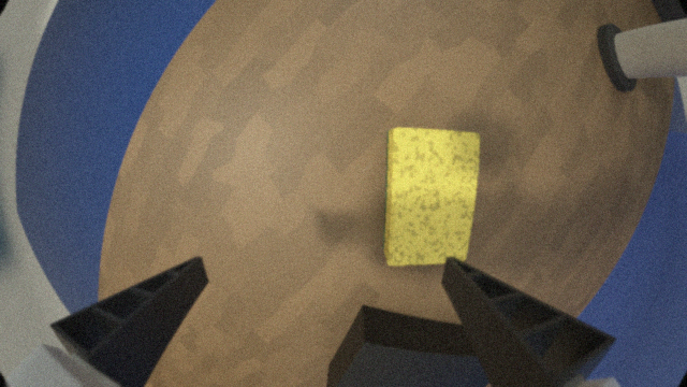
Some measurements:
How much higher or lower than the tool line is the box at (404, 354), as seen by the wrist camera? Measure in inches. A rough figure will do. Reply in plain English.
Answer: A correction of 4 inches down.
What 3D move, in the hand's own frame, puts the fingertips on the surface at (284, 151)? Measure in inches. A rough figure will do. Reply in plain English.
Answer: 1 inch left, 2 inches up and 4 inches forward, gripper frame.
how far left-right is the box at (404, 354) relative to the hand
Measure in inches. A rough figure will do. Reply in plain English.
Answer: That's 2 inches right.
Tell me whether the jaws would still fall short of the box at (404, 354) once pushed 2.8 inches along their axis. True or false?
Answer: false
